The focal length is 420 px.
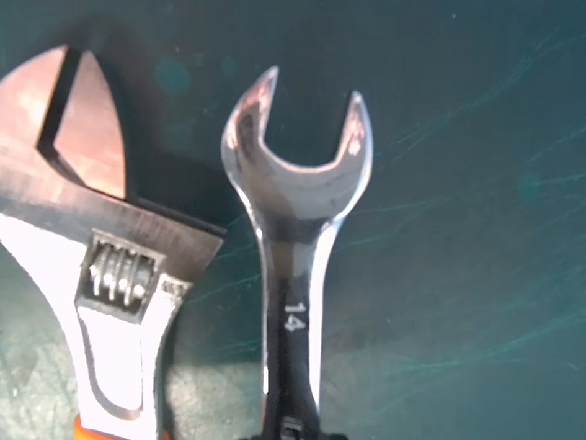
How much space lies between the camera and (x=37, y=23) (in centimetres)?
9.1

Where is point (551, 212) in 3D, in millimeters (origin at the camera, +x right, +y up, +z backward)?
(74, 2, -124)

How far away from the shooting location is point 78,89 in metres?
0.089

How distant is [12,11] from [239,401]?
10.5 cm

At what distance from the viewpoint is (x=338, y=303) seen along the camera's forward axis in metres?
0.116

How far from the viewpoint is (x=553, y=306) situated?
0.426ft

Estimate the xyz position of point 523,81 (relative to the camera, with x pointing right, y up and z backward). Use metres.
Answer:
(0.061, 0.034, -0.116)

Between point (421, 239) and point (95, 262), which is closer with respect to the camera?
point (95, 262)

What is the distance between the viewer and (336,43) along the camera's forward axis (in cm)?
10.5

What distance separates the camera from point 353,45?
0.106m

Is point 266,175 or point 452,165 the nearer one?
point 266,175

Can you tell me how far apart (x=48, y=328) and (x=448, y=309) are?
11.0 cm

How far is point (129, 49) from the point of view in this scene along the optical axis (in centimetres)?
9.5

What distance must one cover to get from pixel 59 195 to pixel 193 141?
0.032 m

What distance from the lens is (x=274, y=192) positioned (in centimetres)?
8.7

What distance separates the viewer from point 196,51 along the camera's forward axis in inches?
3.88

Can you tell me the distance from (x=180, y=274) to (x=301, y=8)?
0.213 feet

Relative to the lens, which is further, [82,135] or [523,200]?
[523,200]

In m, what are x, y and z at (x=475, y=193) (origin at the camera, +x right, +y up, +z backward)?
(0.050, 0.006, -0.119)

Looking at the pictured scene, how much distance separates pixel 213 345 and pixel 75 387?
38mm

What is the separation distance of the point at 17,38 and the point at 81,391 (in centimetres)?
7.7
